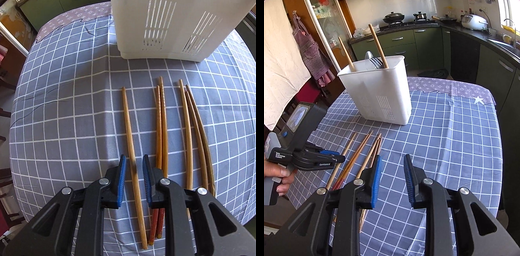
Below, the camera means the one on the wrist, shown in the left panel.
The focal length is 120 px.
The depth of the checked tablecloth at (65, 118) is 14.2 centimeters.
Measured from the camera, the white slotted utensil basket at (166, 29) is 9.0 centimeters away.
The point at (147, 60) sits 14.8 centimeters from the camera.
The point at (130, 53) sits 13.4 centimeters from the camera.
A straight line from the checked tablecloth at (65, 118) to the point at (86, 36) would be 14.9 centimeters long.
Judging by eye, the point at (72, 141) is 13.8 centimeters from the camera.
The point at (52, 160) sits 13.6 centimeters from the camera.
Seen from the camera, the point at (39, 98) lies at a depth of 14.7 centimeters.
